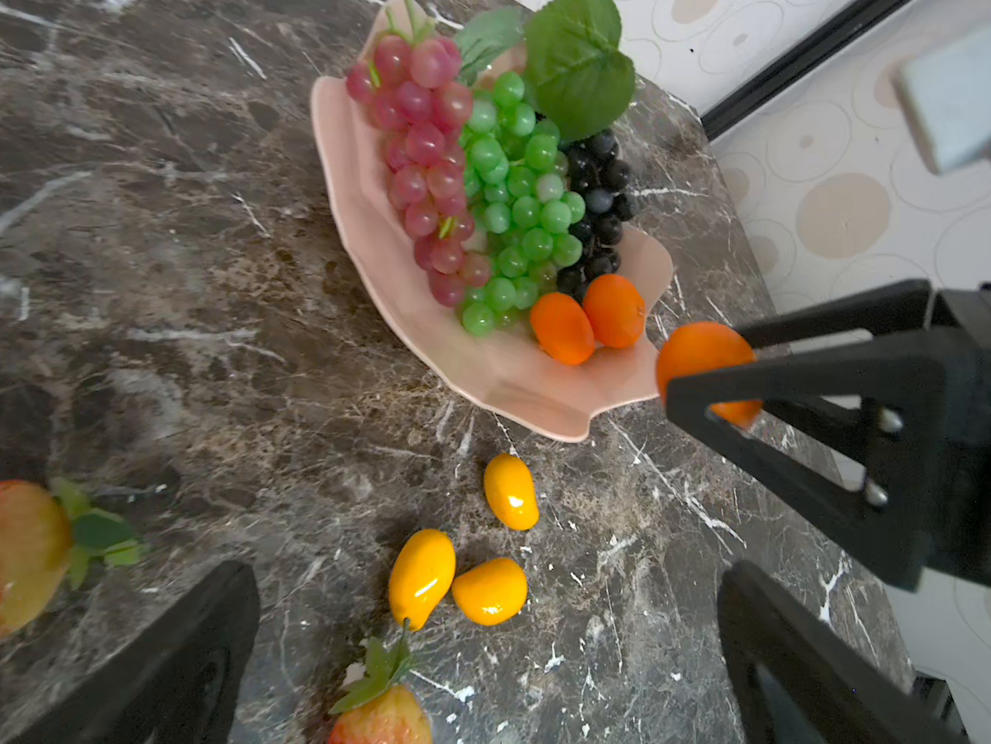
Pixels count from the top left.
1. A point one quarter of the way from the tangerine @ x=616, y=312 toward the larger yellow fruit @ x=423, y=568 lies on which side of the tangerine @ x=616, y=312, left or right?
Left
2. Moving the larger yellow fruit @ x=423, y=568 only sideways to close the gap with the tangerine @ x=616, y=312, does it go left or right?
Right
